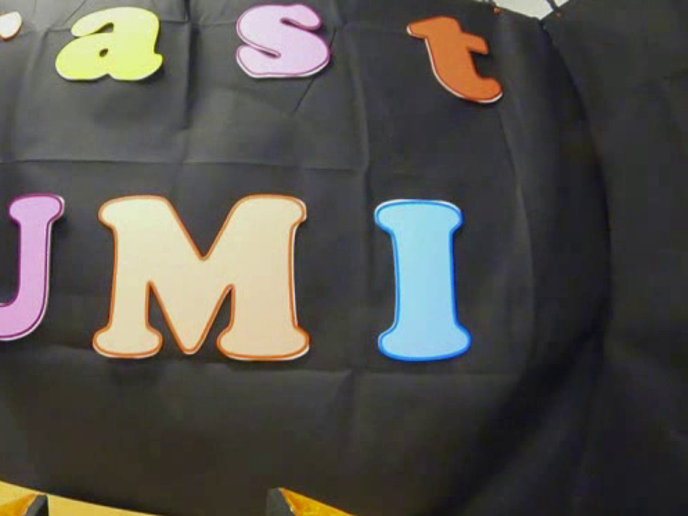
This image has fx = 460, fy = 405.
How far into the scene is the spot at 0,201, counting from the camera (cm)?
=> Maybe 64.3 centimetres.
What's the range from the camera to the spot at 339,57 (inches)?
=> Somewhere near 33.6 inches.
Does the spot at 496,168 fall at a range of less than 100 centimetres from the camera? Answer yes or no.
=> yes
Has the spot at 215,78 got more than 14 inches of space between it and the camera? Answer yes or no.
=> yes
